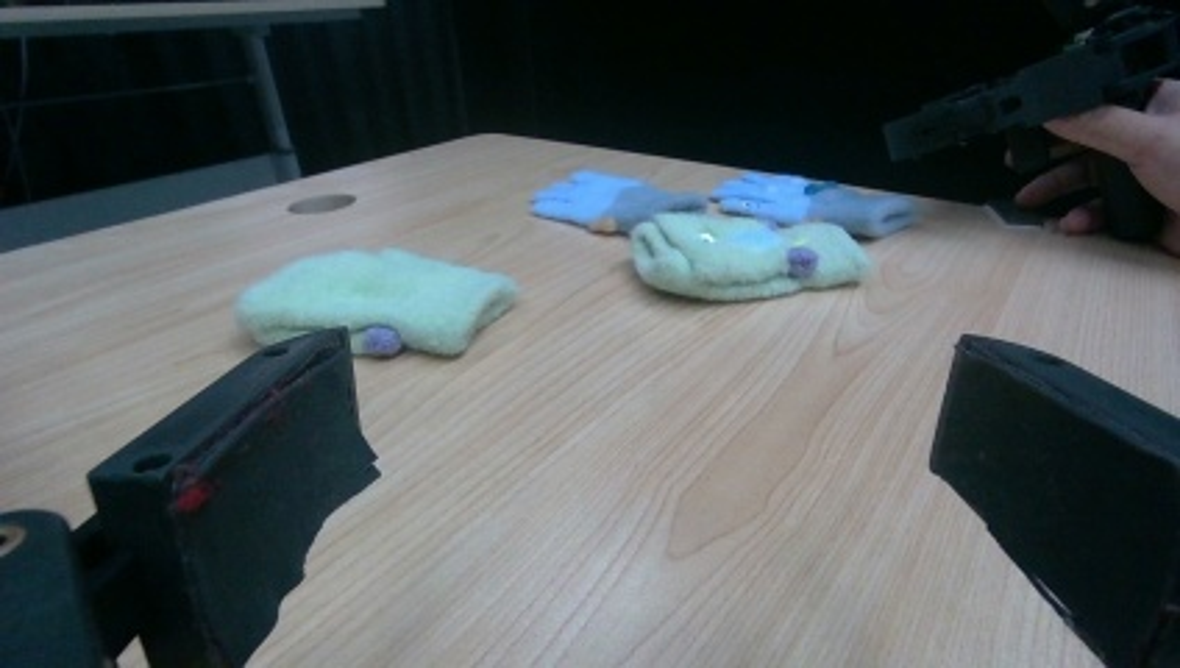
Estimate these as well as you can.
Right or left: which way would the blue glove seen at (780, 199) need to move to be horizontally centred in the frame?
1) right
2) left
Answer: 2)
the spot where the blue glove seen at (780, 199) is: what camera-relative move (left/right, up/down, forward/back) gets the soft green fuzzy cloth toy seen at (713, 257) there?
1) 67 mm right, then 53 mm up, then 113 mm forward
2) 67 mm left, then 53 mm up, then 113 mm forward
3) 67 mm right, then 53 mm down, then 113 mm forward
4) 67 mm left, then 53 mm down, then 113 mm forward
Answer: 1)
